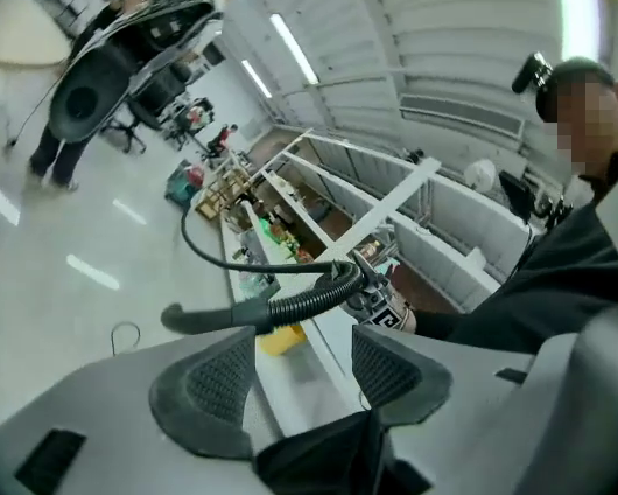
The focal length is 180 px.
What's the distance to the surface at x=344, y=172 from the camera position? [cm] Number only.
242

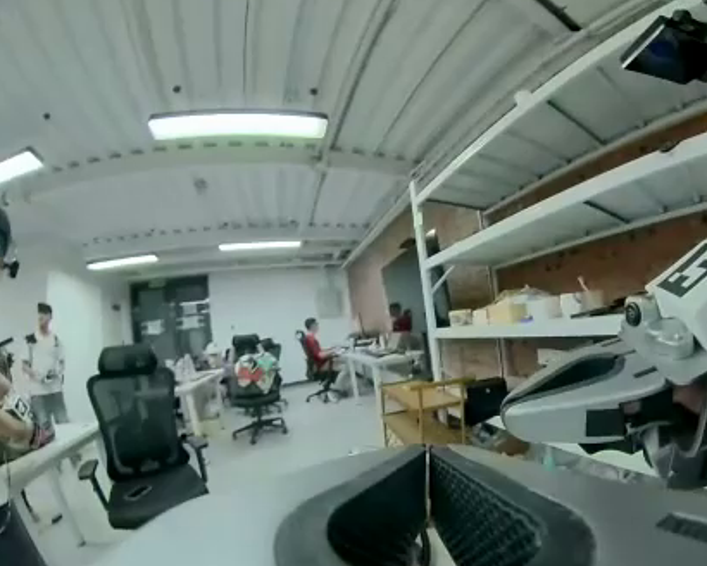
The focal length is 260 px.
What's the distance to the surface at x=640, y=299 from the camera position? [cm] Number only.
11

